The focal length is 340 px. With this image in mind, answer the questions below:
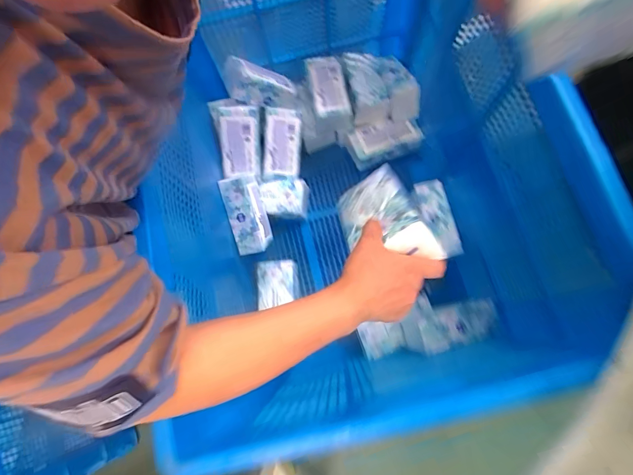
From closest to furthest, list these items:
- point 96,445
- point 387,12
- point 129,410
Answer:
1. point 129,410
2. point 387,12
3. point 96,445

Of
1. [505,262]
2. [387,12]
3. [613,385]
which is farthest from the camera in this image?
[387,12]

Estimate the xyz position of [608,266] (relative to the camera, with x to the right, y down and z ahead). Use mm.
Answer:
(335, 33, 391)

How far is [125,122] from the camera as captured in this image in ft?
0.817

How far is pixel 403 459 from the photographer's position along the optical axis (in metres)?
1.046

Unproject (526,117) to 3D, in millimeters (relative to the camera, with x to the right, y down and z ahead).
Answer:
(280, -160, 458)

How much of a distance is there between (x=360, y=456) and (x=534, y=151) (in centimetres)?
106.2

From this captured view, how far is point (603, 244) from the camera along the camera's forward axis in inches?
15.36

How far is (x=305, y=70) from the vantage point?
0.846 m

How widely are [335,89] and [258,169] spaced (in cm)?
26.3

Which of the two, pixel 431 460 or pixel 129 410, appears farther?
pixel 431 460

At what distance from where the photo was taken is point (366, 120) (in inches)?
33.57

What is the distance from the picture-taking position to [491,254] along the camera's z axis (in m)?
0.643

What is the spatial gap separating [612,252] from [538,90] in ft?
0.684

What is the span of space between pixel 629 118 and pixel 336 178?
57.9 centimetres

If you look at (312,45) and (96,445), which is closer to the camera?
(312,45)

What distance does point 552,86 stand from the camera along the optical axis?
1.306ft

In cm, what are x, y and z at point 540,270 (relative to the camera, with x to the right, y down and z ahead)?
(34.0, 5.0, 51.9)

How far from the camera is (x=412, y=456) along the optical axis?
1030 millimetres

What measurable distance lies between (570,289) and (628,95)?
0.258m

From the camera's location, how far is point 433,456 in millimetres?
990

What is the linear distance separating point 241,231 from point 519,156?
55.2 centimetres

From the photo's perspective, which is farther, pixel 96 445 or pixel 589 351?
pixel 96 445
